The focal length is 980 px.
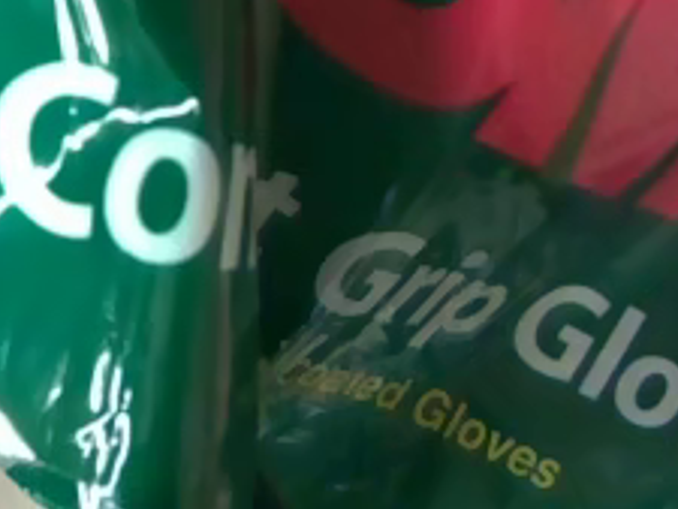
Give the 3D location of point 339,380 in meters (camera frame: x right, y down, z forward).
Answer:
(0.000, 0.013, 0.105)

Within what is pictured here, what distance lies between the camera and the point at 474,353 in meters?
0.108

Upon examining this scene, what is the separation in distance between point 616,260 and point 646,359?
13mm

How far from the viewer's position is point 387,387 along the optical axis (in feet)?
0.353

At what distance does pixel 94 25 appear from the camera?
0.058 meters

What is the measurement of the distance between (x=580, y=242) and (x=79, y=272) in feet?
0.194

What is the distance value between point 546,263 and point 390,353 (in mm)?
18

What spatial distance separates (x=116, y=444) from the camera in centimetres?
6.5

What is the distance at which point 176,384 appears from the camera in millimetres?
64

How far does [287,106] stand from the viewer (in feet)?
0.293

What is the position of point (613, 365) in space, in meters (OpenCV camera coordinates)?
(0.029, 0.012, 0.113)

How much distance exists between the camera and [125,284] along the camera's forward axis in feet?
0.204

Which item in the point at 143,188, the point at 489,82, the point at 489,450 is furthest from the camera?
the point at 489,450

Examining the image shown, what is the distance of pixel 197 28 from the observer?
0.060 m

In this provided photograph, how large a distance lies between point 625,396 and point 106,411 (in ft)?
0.226

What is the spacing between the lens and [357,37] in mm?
88

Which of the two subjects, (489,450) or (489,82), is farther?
(489,450)

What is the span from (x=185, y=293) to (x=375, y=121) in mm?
34

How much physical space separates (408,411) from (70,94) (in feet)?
0.202

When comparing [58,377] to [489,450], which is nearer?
[58,377]

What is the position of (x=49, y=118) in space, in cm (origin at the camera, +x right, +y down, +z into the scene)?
(-1.8, -0.9, 6.0)

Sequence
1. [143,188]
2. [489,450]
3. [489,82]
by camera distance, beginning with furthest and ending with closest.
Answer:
[489,450], [489,82], [143,188]

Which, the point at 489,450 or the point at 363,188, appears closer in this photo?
the point at 363,188
